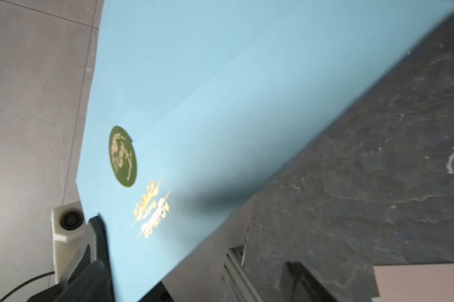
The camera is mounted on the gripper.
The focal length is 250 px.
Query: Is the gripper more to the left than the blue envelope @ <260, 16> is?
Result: Yes.
